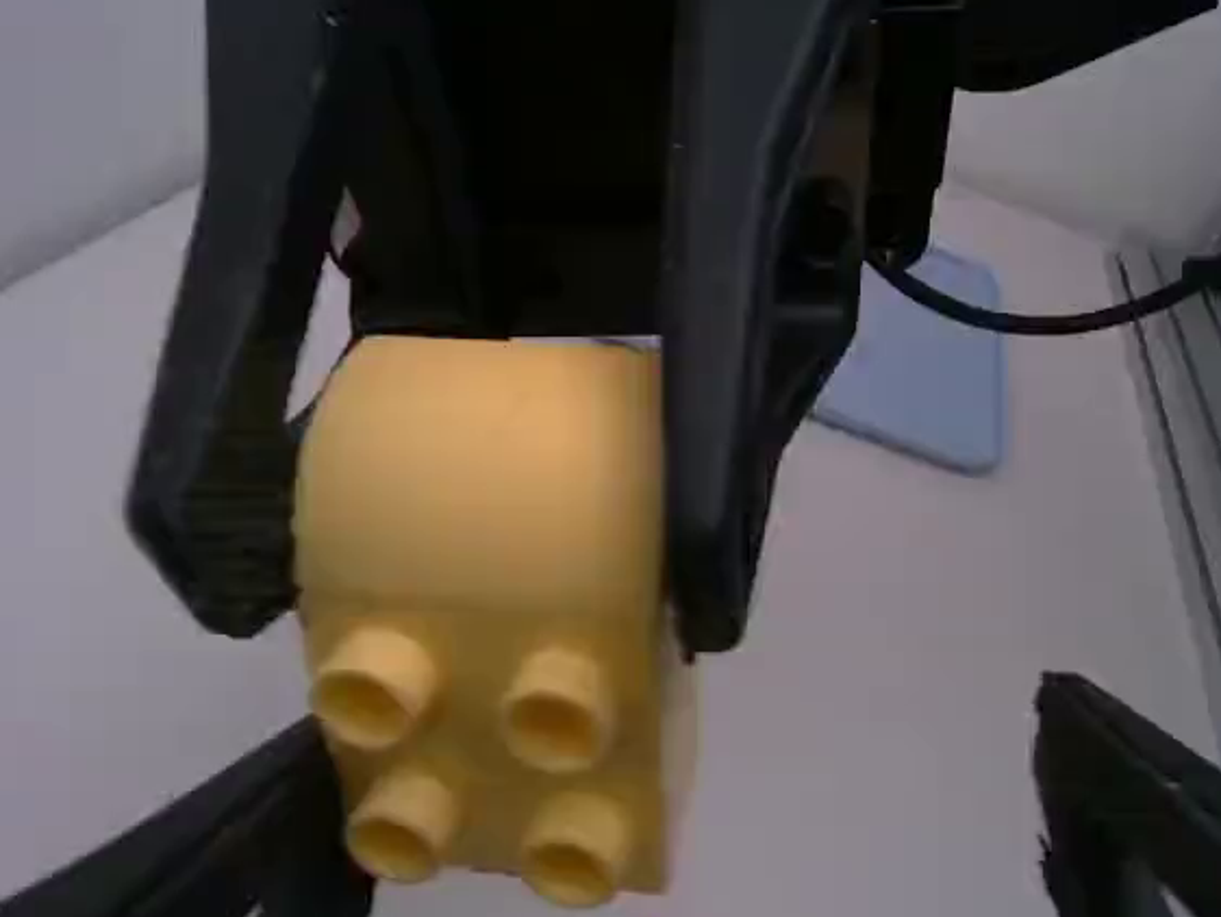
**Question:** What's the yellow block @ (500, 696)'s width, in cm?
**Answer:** About 3.0cm, judging by the image.

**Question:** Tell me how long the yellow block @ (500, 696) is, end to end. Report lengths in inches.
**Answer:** My estimate is 1.9in.

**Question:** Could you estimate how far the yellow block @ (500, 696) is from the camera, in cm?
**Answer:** The camera is 6.8cm from the yellow block @ (500, 696).

